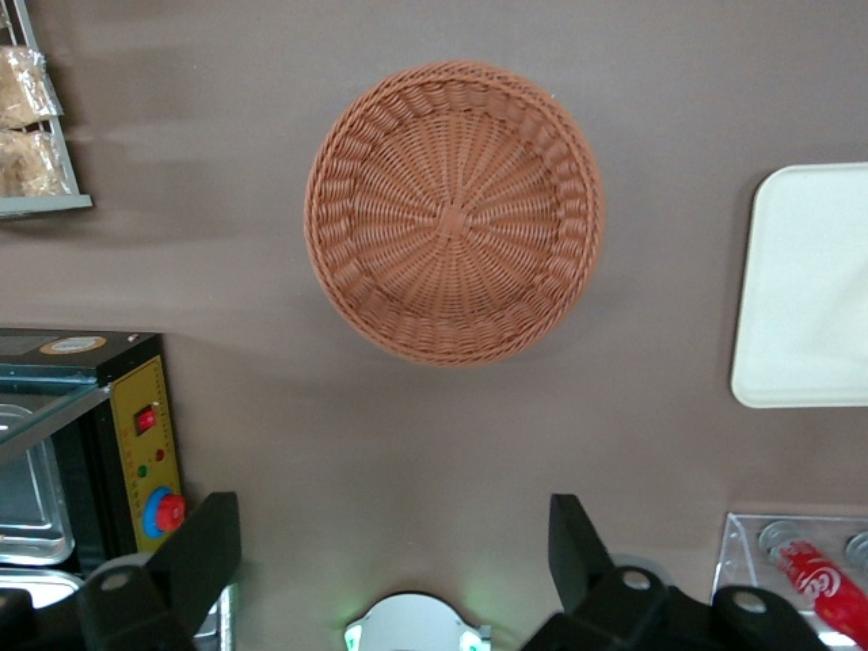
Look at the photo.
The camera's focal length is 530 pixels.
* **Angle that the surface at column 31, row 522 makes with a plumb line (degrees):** 83
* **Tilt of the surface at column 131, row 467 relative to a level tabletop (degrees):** 90
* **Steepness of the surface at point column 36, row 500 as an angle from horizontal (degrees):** 6
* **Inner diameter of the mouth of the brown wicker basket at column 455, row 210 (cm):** 27
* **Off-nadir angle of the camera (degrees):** 17
